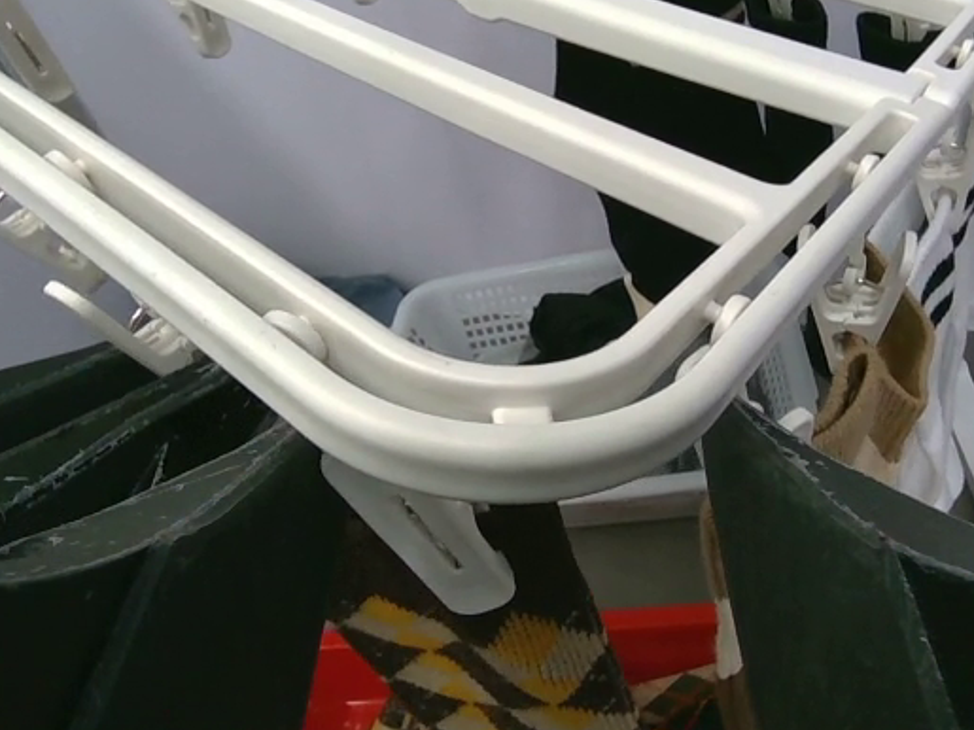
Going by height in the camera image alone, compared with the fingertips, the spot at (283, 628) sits lower.
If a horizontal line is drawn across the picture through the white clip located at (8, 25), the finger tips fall below it.
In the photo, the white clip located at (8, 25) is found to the left of the gripper.
